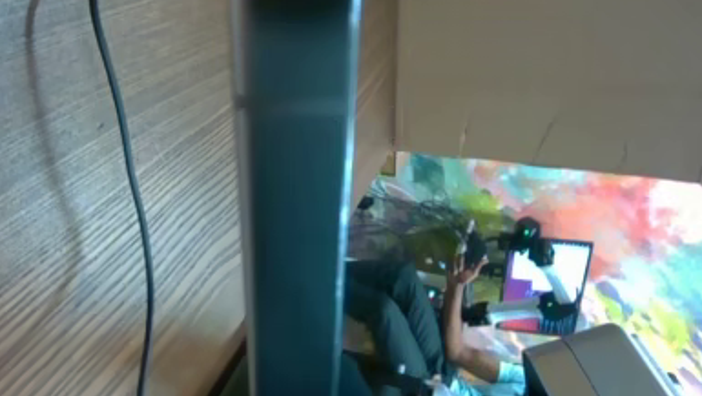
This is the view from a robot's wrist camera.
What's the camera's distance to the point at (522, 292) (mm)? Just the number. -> 2429
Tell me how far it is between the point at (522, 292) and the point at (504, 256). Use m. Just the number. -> 0.17
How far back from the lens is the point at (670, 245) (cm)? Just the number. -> 233
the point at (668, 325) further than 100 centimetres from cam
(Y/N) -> Y
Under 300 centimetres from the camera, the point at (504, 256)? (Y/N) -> Y
